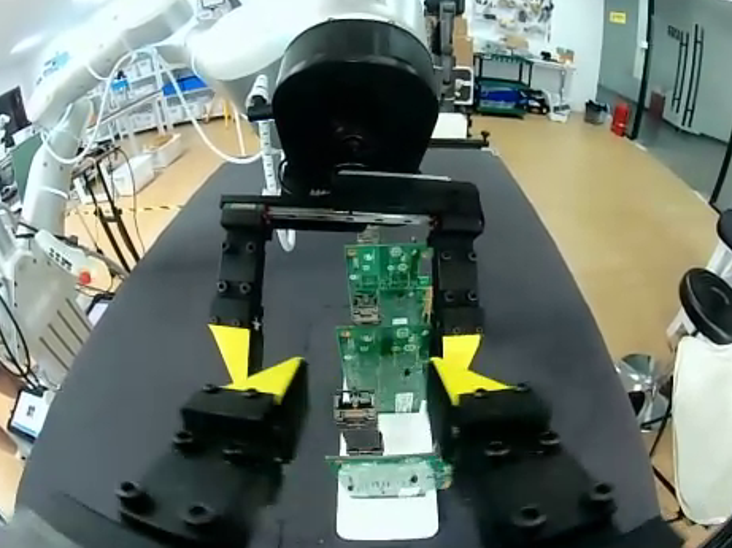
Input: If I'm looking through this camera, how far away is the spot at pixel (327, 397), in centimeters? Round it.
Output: 31 centimetres
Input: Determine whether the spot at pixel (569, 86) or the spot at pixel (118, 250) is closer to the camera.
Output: The spot at pixel (118, 250)
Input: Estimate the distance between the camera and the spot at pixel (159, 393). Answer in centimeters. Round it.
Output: 31 centimetres
